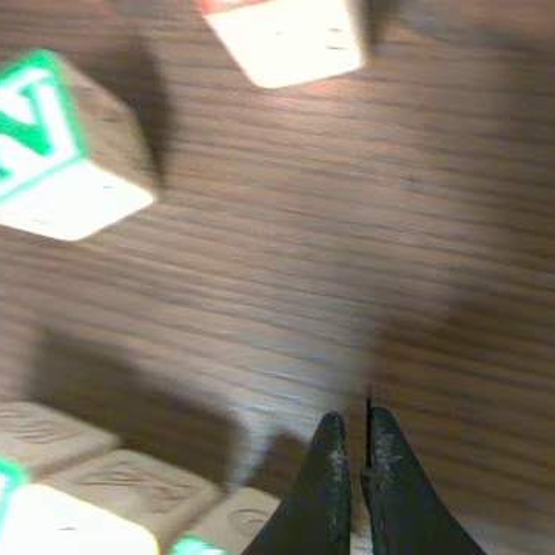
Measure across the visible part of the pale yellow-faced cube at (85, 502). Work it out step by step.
Physical span ≈ 3.9 cm
Endpoints: (11, 502), (213, 502)
Span in pixels = 213 − 11 = 202 px
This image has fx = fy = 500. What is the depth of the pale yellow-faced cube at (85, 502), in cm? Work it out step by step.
Depth = focal length × physical span ÷ span in pixels = 500 × 3.9 ÷ 202 = 9.7 cm
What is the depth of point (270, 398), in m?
0.119
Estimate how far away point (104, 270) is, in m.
0.130
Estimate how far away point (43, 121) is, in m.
0.103
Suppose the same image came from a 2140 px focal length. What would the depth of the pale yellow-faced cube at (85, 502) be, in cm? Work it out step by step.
Depth = focal length × physical span ÷ span in pixels = 2140 × 3.9 ÷ 202 = 41.3 cm
